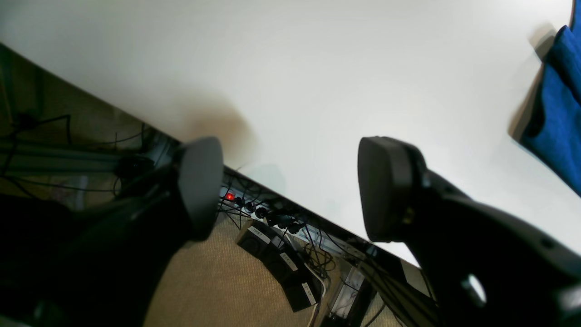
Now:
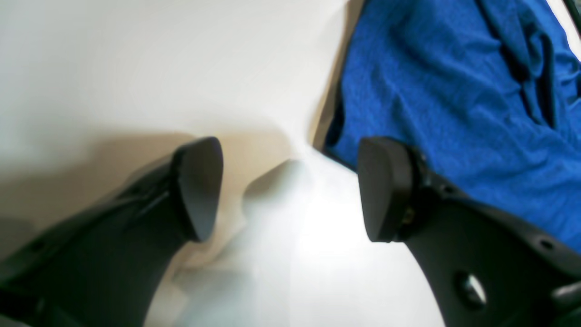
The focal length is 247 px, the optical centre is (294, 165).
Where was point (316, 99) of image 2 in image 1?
[518, 104]
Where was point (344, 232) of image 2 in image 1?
[526, 202]
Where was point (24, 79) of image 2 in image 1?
[369, 84]
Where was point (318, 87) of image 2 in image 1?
[521, 96]
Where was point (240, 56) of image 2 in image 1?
[470, 73]
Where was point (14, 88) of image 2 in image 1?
[365, 88]
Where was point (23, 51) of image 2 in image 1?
[370, 70]
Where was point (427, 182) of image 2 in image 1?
on the gripper
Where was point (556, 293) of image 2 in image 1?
on the gripper
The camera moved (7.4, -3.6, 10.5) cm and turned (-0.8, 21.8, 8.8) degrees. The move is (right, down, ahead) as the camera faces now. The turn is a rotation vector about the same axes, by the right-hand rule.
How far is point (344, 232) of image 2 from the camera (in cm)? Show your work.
Same point in image 1: (526, 202)
Lens distortion: small
Corrected for the turn = (526, 202) rotated by (0.8, -21.8, -8.8) degrees = (393, 169)
Disparity in y = 169 - 232 = -63 px
Pixels from centre = 169 - 165 = 4 px
Depth = (focal length · move down - pixels from centre · move ahead) / disparity = (247 · (-3.6) - 4 · 10.5) / (-63) = (-889.2 - 42) / (-63) = -931.2 / (-63) = 14.8 cm
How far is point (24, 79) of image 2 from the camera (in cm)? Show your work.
Same point in image 1: (369, 84)
Lens distortion: too large to triangulate
Depth ≈ 8.9 cm
